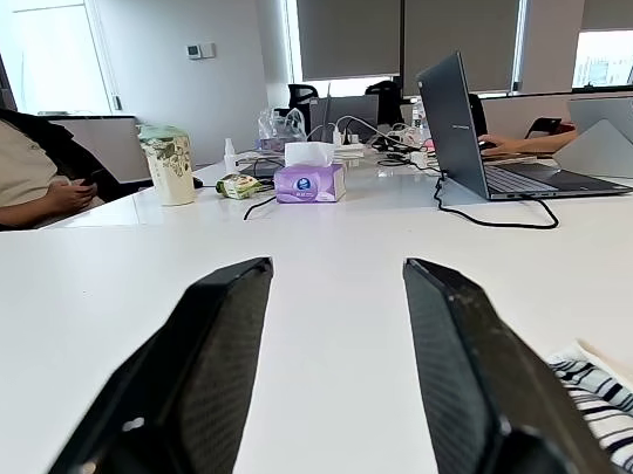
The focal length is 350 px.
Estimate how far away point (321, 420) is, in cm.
19.9
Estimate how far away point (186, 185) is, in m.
0.710
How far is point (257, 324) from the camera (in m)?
0.088
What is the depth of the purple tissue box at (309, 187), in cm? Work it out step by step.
True size ≈ 6.5 cm
Opposite edges: (308, 166), (310, 202)
Apparent size = sqrt((310 - 308)^2 + (202 - 166)^2) = 36 px
Distance = focal length * true size / apparent size = 350 * 6.5 / 36 = 63.2 cm
